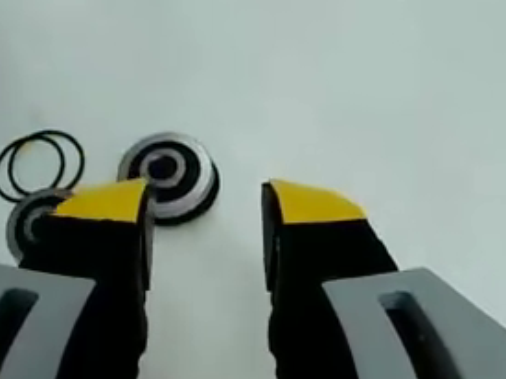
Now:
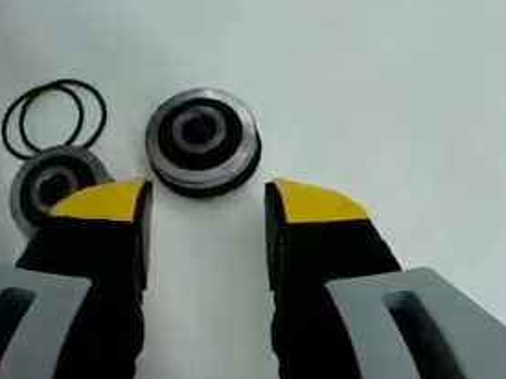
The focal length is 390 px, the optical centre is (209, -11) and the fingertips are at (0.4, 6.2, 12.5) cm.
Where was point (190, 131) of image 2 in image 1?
[155, 169]
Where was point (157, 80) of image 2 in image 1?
[127, 124]
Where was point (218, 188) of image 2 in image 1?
[182, 217]
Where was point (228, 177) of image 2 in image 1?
[189, 207]
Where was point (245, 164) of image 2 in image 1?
[204, 196]
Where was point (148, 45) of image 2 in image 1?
[117, 93]
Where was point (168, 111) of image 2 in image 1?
[136, 152]
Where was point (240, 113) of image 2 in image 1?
[198, 153]
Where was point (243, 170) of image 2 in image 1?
[203, 201]
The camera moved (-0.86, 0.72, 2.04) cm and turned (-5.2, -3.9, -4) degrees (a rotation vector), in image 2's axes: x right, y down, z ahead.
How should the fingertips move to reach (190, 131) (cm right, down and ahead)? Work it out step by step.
Same point in image 1: (155, 169)
Lens distortion: too large to triangulate
Depth by eye ≈ 13.8 cm
Right of the camera ≈ -0.7 cm
Down from the camera ≈ 5.3 cm
Offset = (right, down, depth) - fingertips = (-0.7, 5.3, 13.8) - (0.4, 6.2, 12.5) = (-1.1, -0.9, 1.3) cm
Between the fingers? maybe
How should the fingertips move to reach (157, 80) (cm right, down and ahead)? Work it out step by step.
Same point in image 1: (127, 124)
Lens distortion: small
Corrected for the turn = (127, 124) rotated by (5.2, 3.9, 4) degrees = (148, 79)
Shift in x = 148 - 157 = -9 px, too small to triangulate
Depth by eye ≈ 18.2 cm
Right of the camera = (x - centre x) · depth / focal length = (157 - 209) · 18.2 / 390 = -2.4 cm
Down from the camera = (y - centre y) · depth / focal length = (80 - (-11)) · 18.2 / 390 = 4.2 cm
Offset = (right, down, depth) - fingertips = (-2.4, 4.2, 18.2) - (0.4, 6.2, 12.5) = (-2.8, -2.0, 5.7) cm
Between the fingers? no
